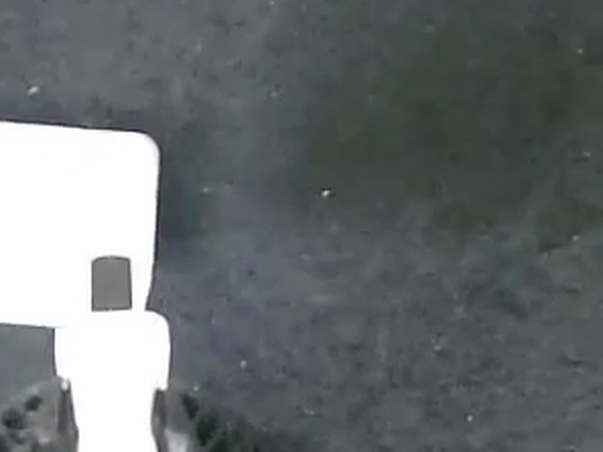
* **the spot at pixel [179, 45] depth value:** 14.5 centimeters
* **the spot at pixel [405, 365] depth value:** 18.6 centimeters
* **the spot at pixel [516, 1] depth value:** 14.8 centimeters
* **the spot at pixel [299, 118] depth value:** 15.5 centimeters
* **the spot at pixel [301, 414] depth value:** 19.1 centimeters
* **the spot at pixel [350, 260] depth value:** 17.1 centimeters
